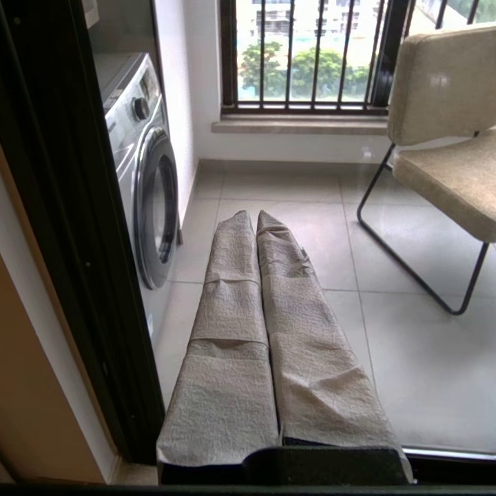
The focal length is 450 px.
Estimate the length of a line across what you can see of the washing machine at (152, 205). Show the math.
Actual span ≈ 79.3 cm
Endpoints: (123, 54), (170, 292)
Span in the image = sqrt((170 - 123)^2 + (292 - 54)^2) = 243 px
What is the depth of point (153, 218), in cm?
132.2
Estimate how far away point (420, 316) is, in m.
1.568
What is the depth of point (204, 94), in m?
2.016
